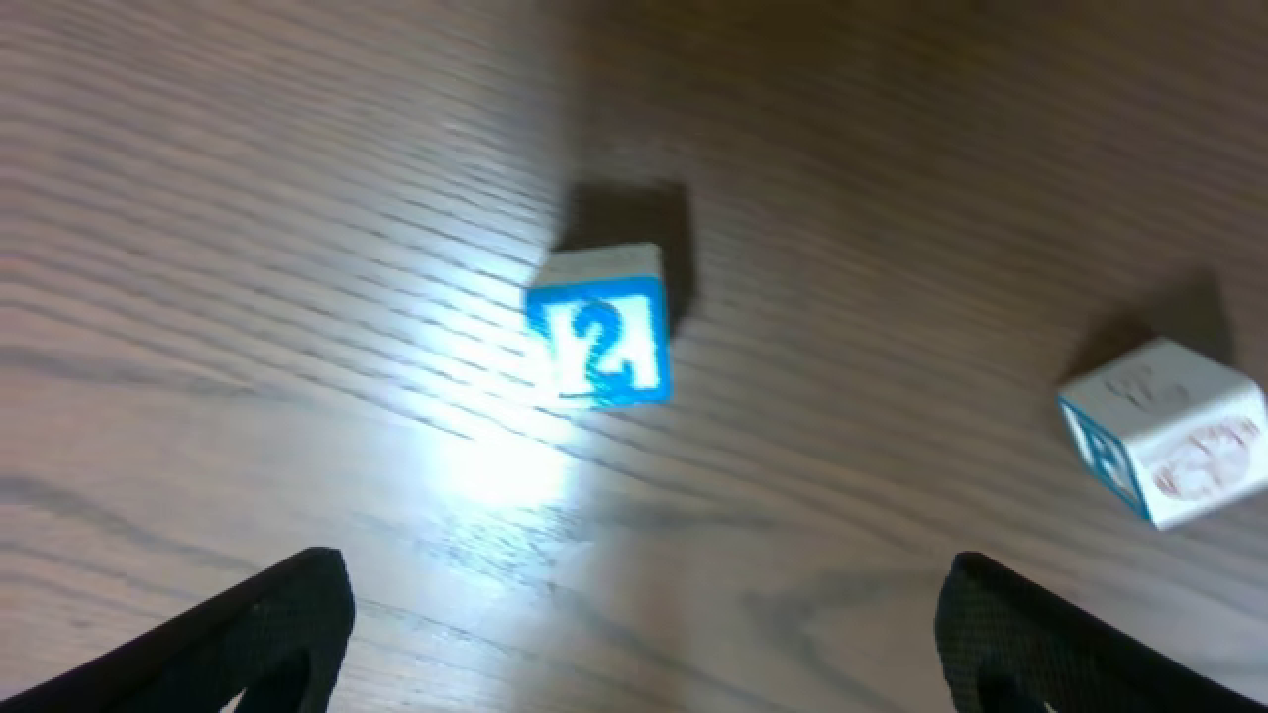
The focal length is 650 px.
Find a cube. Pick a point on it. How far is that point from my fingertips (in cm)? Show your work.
Where the fingertips would meet: pixel (631, 585), depth ≈ 9.5 cm
Cube: pixel (1163, 414), depth ≈ 15.0 cm
Forward = object depth - fingertip depth = 15.0 - 9.5 = 5.5 cm
Right of the fingertips ≈ 12.5 cm
Down from the fingertips ≈ -2.0 cm
Distance = sqrt(forward^2 + right^2 + down^2) = sqrt(5.5^2 + 12.5^2 + (-2.0)^2) = 13.8 cm
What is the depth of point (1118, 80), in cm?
14.7
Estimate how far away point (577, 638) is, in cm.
21.6
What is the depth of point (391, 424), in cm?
18.5
